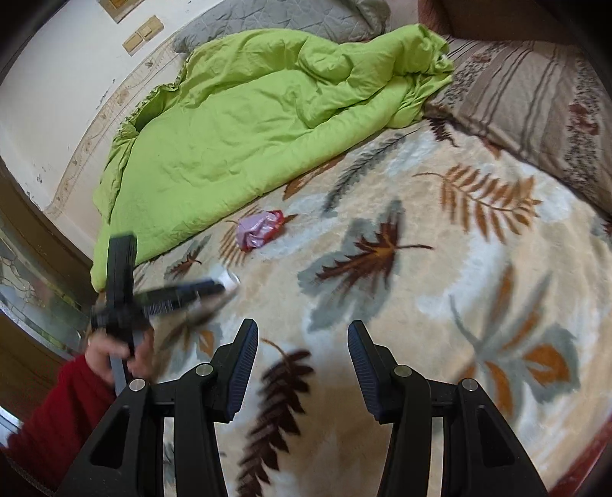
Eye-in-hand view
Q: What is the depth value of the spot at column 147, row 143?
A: 520 mm
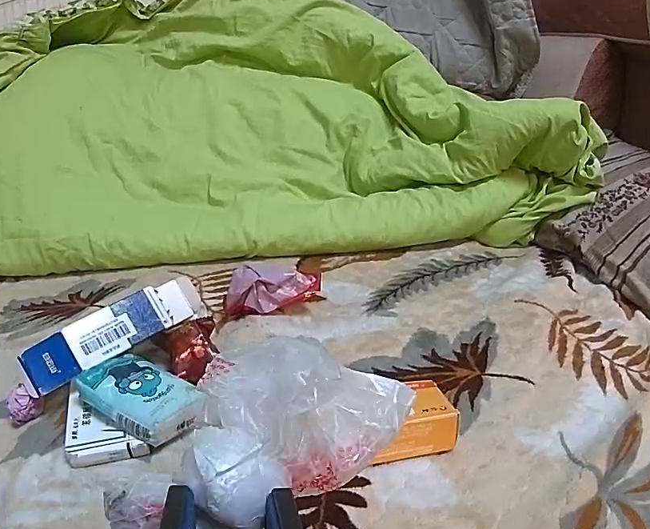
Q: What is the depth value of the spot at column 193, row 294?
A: 362 mm
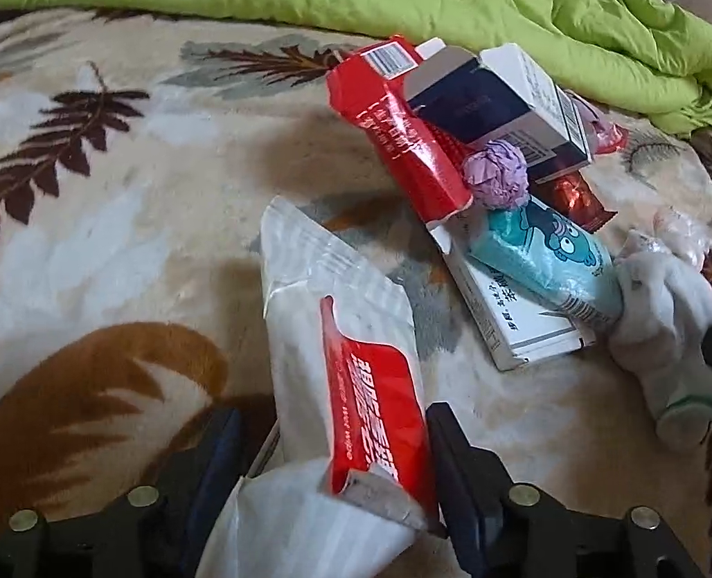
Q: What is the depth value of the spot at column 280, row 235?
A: 119 mm
